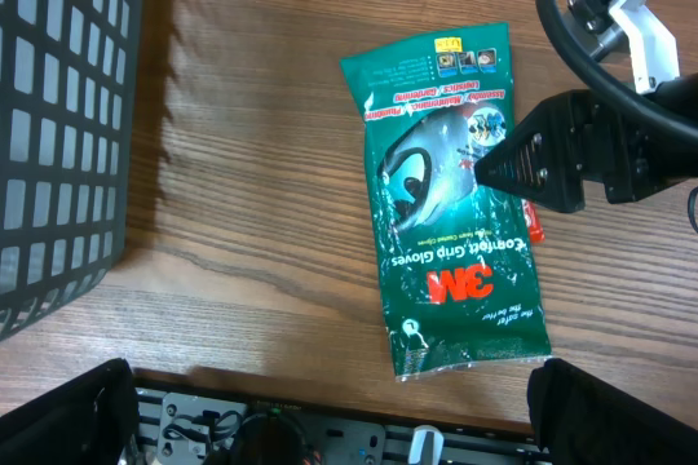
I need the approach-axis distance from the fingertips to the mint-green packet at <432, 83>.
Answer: Along the gripper's pointing direction, the mint-green packet at <432, 83> lies ahead of the fingertips by 288 millimeters.
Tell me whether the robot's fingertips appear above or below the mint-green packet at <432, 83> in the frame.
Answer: The robot's fingertips appear below the mint-green packet at <432, 83> in the frame.
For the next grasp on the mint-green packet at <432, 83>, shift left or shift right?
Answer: Relative to my fingers, the mint-green packet at <432, 83> is on my right.
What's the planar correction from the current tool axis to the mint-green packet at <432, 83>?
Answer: In the end effector's frame, pointing the fingers straight at the mint-green packet at <432, 83> calls for a shift of 75 millimeters right and 32 millimeters up.
